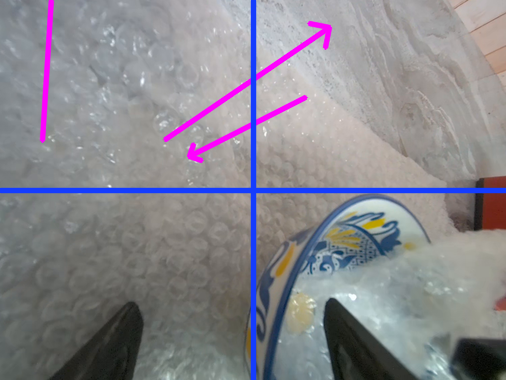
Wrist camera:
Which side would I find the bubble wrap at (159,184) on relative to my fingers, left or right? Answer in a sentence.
The answer is left.
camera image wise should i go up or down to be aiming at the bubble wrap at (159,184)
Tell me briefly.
Up, in its own frame.
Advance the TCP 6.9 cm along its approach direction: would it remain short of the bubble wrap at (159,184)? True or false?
False
